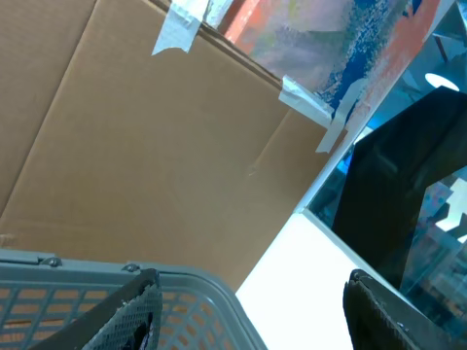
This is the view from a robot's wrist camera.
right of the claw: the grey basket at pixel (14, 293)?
no
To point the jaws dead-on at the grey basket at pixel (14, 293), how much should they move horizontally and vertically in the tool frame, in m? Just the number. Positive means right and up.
-0.267, -0.202
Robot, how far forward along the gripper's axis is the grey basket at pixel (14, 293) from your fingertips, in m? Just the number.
0.187
